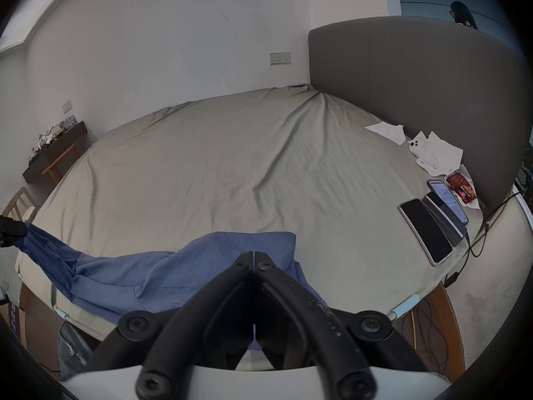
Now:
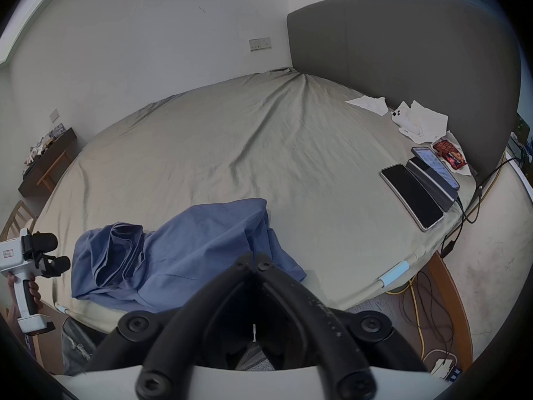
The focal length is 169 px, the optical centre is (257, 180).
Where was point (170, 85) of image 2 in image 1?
[188, 91]
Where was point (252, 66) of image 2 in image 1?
[271, 80]
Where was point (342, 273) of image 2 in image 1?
[360, 305]
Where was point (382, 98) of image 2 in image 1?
[400, 126]
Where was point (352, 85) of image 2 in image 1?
[371, 109]
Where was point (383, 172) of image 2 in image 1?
[401, 206]
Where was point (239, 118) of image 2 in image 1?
[260, 136]
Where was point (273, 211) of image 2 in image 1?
[299, 243]
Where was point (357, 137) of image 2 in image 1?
[378, 168]
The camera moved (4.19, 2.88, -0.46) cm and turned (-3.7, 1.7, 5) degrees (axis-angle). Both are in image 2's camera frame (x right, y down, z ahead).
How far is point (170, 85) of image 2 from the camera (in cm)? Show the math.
In image 1: (188, 91)
Lens distortion: too large to triangulate
Estimated depth ≈ 112.2 cm
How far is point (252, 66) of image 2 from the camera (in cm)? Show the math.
In image 1: (271, 80)
Lens distortion: too large to triangulate
Estimated depth ≈ 119.2 cm
